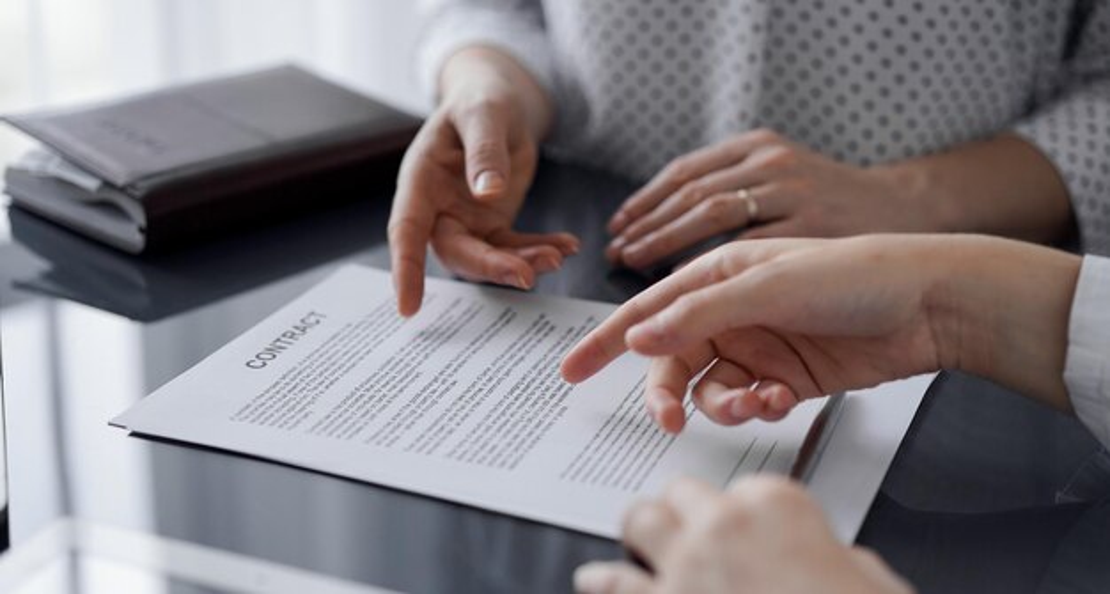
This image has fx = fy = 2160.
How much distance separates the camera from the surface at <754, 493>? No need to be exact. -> 68 centimetres
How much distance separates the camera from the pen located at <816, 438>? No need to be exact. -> 80 centimetres
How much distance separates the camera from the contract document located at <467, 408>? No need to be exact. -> 82 centimetres
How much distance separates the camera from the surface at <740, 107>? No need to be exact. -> 114 centimetres
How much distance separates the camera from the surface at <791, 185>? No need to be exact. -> 101 centimetres
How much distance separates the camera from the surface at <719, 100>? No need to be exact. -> 116 centimetres
